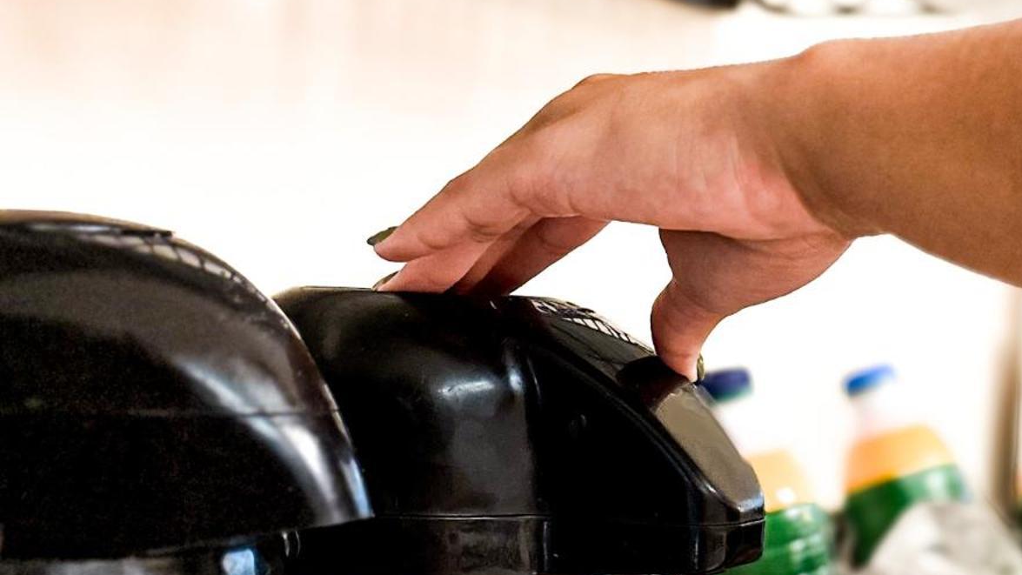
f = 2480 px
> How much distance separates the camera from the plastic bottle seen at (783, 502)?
The plastic bottle seen at (783, 502) is at a depth of 116.4 cm.
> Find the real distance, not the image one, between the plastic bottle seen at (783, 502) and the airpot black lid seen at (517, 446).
Between the plastic bottle seen at (783, 502) and the airpot black lid seen at (517, 446), the distance is 40.6 cm.
